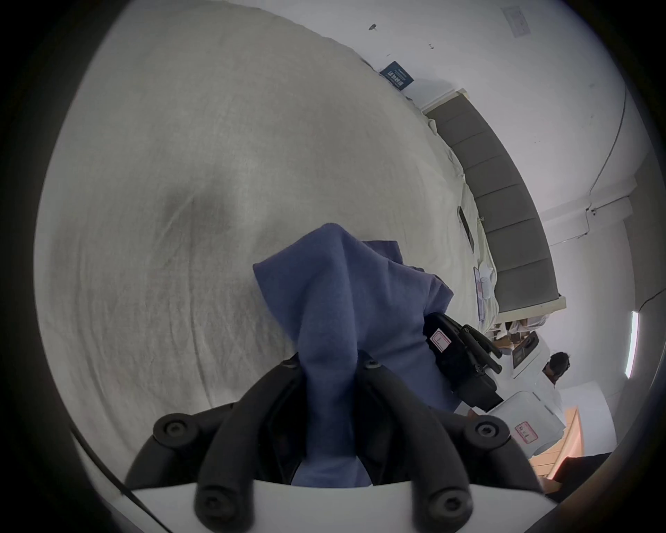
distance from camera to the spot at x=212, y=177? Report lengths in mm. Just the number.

104

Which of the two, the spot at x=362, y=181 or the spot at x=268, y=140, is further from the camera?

spot at x=362, y=181

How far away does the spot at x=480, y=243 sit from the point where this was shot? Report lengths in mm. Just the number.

616

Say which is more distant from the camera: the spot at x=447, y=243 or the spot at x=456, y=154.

spot at x=456, y=154

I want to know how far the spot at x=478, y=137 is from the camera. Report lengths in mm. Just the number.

625

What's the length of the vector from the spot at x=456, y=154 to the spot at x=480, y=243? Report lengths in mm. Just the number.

457

